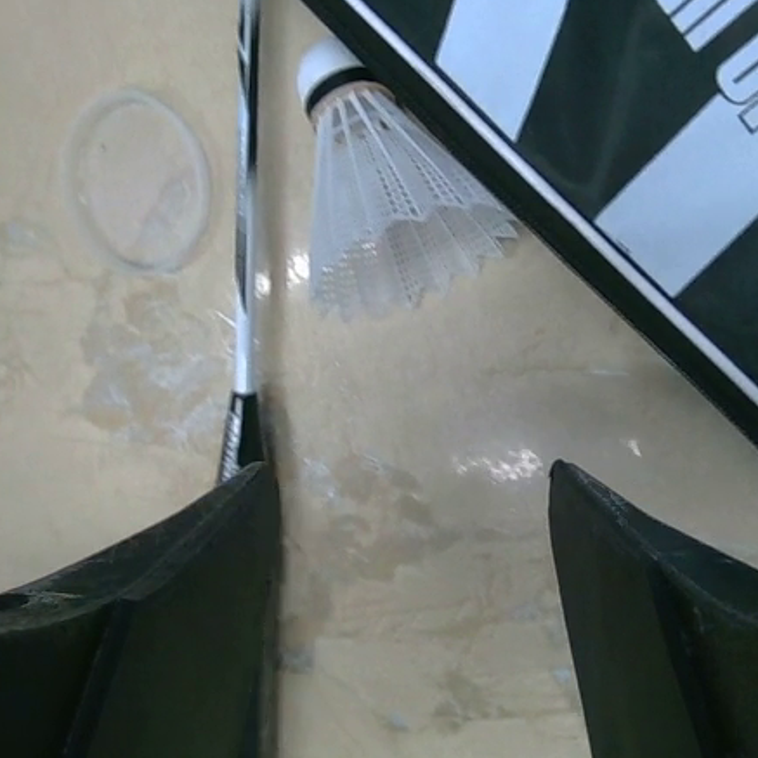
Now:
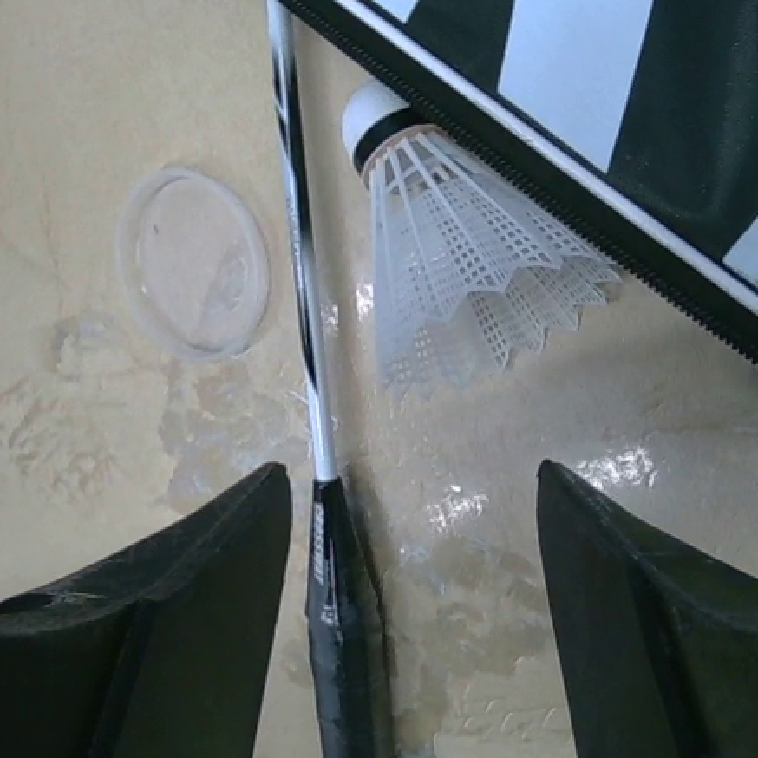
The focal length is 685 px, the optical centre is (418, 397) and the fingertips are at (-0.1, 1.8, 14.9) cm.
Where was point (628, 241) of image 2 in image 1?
[527, 201]
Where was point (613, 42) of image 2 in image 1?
[527, 38]
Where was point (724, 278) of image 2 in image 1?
[595, 236]
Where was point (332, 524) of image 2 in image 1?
[245, 434]
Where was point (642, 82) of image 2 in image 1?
[549, 74]
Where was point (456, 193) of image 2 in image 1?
[393, 144]
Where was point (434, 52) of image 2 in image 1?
[388, 22]
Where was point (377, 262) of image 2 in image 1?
[317, 197]
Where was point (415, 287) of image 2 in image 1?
[348, 222]
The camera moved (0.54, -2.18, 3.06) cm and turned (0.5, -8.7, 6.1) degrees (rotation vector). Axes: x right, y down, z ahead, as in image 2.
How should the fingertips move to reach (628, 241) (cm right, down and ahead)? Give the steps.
Same point in image 1: (527, 201)
Lens distortion: small
Without the rotation = (527, 201) rotated by (-0.5, 8.7, -6.1) degrees = (614, 184)
Parallax in y = 184 - 241 = -57 px
Pixels from centre = 184 - 397 = -213 px
Depth = (focal length * move down - pixels from centre * move ahead) / parallax = (685 * (-2.18) - (-213) * 3.06) / (-57) = (-1493.3 - (-651.78)) / (-57) = -841.52 / (-57) = 14.8 cm
Right of the camera = (x - centre x) * depth / focal length = (628 - 418) * 14.8 / 685 = 4.5 cm
Down from the camera = (y - centre y) * depth / focal length = (241 - 397) * 14.8 / 685 = -3.4 cm
From the fingertips = (right, down, depth) - fingertips = (4.5, -3.4, 14.8) - (-0.1, 1.8, 14.9) = (4.6, -5.2, -0.1) cm
Is that point where the fingertips would close? no
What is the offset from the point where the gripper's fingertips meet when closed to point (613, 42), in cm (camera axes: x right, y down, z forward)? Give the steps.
Same point in image 1: (527, 38)
Lens distortion: small
Without the rotation = (527, 38) rotated by (-0.5, 8.7, -6.1) degrees = (596, 19)
Parallax in y = 19 - 42 = -23 px
Pixels from centre = 19 - 397 = -378 px
Depth = (focal length * move down - pixels from centre * move ahead) / parallax = (685 * (-2.18) - (-378) * 3.06) / (-23) = (-1493.3 - (-1156.68)) / (-23) = -336.62 / (-23) = 14.6 cm
Right of the camera = (x - centre x) * depth / focal length = (613 - 418) * 14.6 / 685 = 4.2 cm
Down from the camera = (y - centre y) * depth / focal length = (42 - 397) * 14.6 / 685 = -7.6 cm
From the fingertips = (right, down, depth) - fingertips = (4.2, -7.6, 14.6) - (-0.1, 1.8, 14.9) = (4.3, -9.4, -0.3) cm
Is that point where the fingertips would close? no
